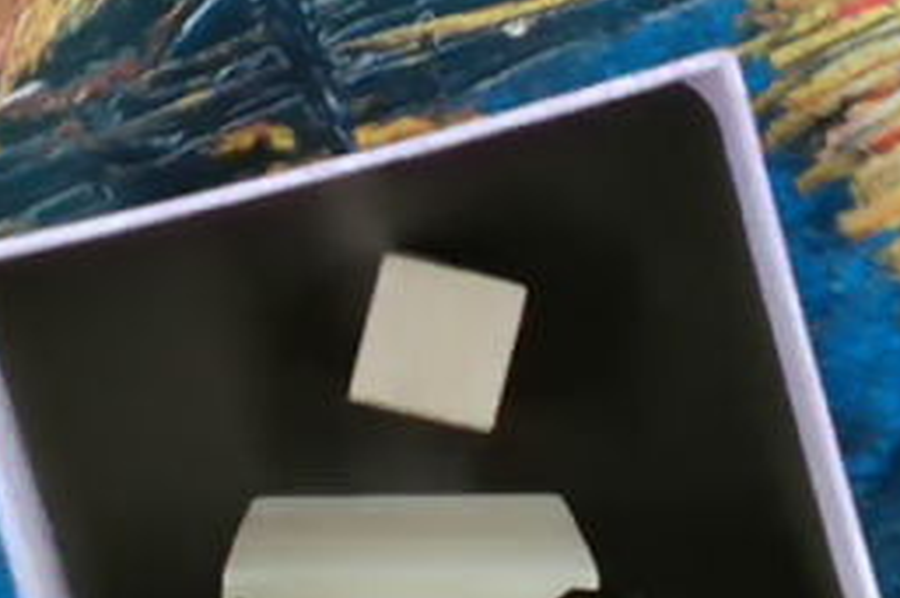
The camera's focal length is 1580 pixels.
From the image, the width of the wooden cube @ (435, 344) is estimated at 1 in.
